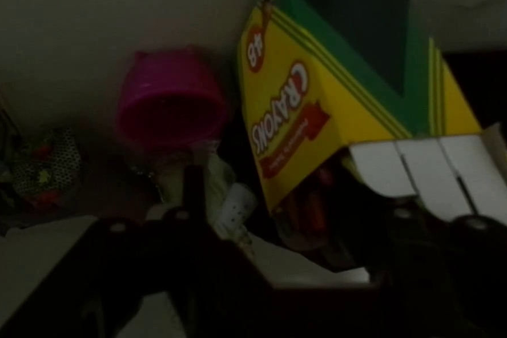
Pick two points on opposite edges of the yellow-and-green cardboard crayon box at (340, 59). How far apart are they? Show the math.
Real size ≈ 7.9 cm
Opposite edges: (241, 97), (422, 29)
Apparent size = sqrt((422 - 241)^2 + (97 - 29)^2) = 193 px
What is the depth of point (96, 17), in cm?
19.0
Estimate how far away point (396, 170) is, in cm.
13.1
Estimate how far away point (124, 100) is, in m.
0.205
